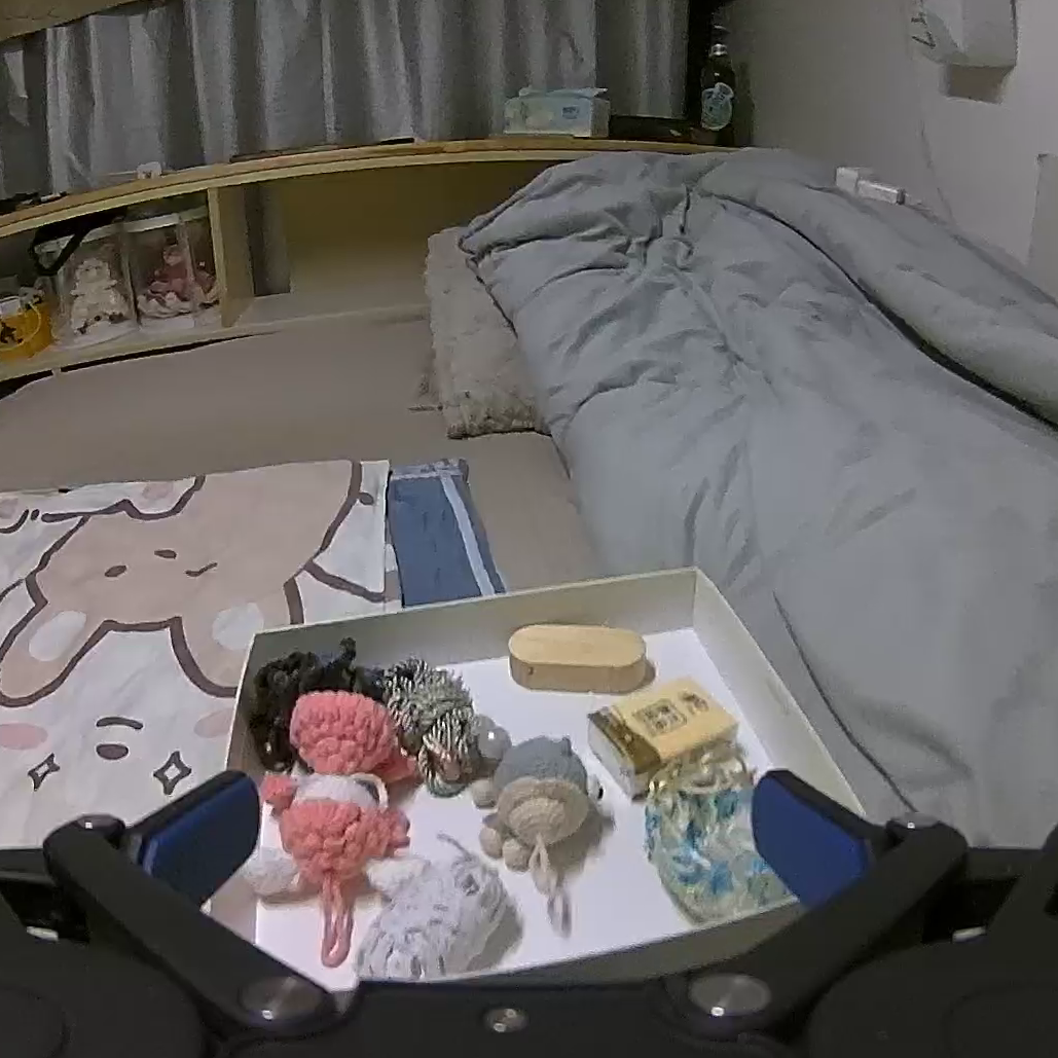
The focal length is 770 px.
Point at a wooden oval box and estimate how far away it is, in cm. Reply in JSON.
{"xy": [578, 659], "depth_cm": 49.5}
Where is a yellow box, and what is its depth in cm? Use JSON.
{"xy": [664, 727], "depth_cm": 42.9}
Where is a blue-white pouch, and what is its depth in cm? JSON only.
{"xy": [701, 850], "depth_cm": 34.4}
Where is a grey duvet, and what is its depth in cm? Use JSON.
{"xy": [908, 449], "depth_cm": 48.1}
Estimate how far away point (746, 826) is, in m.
0.362
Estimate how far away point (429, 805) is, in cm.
42.5
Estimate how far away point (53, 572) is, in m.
0.639
